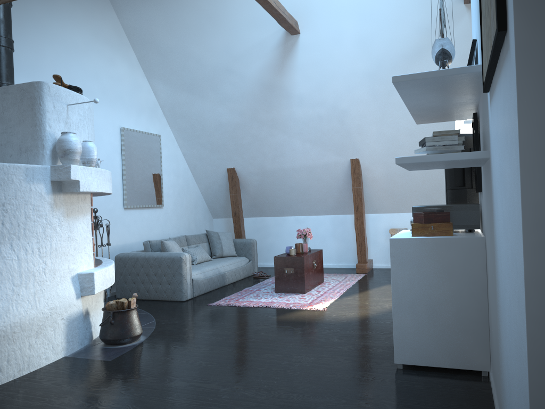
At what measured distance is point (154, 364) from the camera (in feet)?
11.9

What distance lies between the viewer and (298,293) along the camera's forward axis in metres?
6.22

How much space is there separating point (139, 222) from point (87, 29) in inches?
111

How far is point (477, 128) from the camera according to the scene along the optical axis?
3299mm

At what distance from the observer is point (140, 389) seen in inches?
123

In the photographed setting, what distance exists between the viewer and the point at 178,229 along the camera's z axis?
826 cm

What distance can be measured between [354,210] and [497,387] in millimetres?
5300

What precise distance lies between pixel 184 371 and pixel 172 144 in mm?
5368

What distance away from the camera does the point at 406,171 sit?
7.49 metres

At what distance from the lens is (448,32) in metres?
5.92

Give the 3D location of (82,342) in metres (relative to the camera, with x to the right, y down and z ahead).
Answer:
(-1.68, 1.23, 4.19)

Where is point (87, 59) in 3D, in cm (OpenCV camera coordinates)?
(-249, -195, 636)

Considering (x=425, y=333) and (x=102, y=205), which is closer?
(x=425, y=333)

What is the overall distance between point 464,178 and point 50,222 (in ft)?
11.4

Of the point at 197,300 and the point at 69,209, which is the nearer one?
the point at 69,209

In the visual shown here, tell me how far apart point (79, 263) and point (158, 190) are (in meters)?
3.52

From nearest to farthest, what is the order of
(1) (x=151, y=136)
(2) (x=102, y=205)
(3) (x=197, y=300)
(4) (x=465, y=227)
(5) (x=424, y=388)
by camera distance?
1. (5) (x=424, y=388)
2. (4) (x=465, y=227)
3. (3) (x=197, y=300)
4. (2) (x=102, y=205)
5. (1) (x=151, y=136)

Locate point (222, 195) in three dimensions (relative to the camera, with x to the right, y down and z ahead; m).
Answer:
(-0.95, -0.18, 8.92)

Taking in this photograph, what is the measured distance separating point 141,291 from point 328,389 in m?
3.81

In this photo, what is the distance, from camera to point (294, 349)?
12.7 feet

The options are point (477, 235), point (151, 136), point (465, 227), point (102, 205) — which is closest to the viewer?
point (477, 235)

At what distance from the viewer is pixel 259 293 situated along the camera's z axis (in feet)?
20.9

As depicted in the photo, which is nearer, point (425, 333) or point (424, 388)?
point (424, 388)
